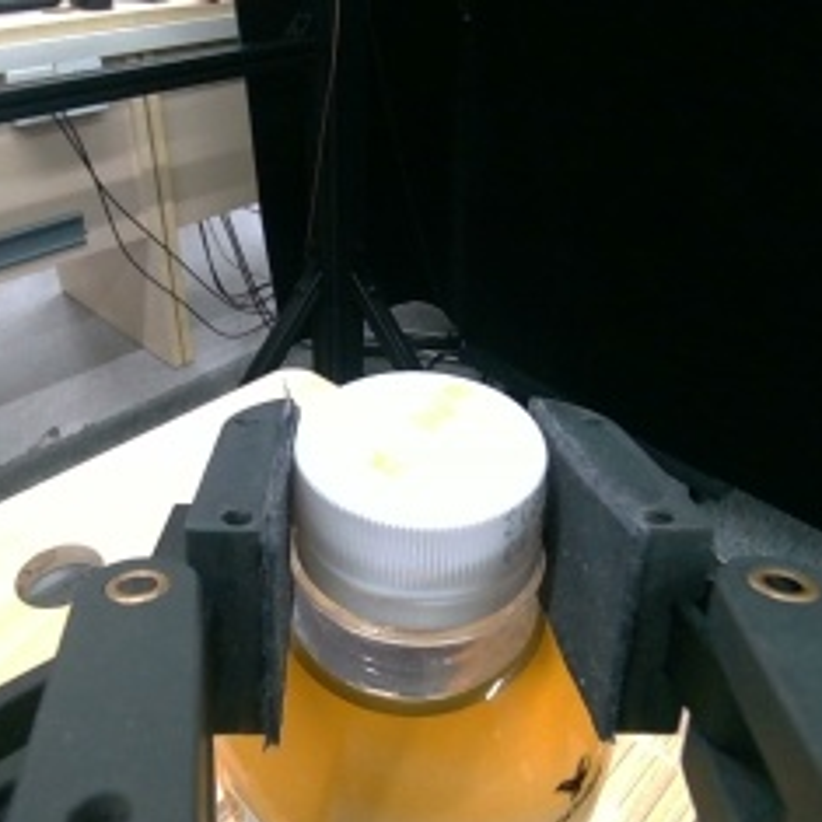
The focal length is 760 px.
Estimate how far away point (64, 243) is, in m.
1.450
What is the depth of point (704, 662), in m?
0.067
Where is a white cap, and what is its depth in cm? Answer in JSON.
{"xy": [421, 456], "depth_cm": 8.3}
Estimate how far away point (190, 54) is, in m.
1.217
